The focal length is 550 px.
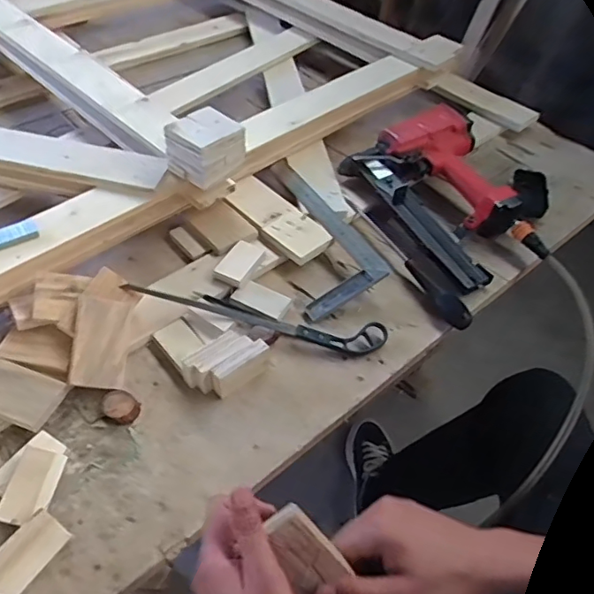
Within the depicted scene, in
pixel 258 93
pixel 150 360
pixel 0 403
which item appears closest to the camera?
pixel 0 403

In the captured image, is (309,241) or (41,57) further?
(41,57)

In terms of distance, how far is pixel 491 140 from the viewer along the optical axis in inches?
38.02

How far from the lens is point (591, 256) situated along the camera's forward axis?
1.53 m

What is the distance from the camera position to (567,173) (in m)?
0.92

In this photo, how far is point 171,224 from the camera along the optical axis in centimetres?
82.3

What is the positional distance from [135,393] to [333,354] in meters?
0.24

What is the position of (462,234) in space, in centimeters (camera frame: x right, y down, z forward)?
(24.4, -9.2, 81.3)

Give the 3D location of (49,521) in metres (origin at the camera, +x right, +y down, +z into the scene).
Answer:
(-0.234, 0.212, 0.522)

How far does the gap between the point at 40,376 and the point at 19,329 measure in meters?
0.07

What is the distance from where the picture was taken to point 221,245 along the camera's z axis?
2.570 feet

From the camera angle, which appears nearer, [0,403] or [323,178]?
[0,403]

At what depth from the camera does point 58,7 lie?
1.29 meters

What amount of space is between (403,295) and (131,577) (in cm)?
46.6

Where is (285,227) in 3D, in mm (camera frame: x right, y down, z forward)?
(-16, -100, 799)

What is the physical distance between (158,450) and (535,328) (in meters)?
1.20

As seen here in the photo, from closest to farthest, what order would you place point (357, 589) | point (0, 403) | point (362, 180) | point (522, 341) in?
point (357, 589), point (0, 403), point (362, 180), point (522, 341)

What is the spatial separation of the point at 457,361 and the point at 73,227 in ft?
3.38

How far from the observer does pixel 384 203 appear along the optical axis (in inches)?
33.02

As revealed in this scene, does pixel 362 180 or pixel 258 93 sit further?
pixel 258 93

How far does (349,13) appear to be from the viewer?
1.11 m

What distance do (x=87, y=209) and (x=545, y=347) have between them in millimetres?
1216

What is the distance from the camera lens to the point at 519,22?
1.55 metres
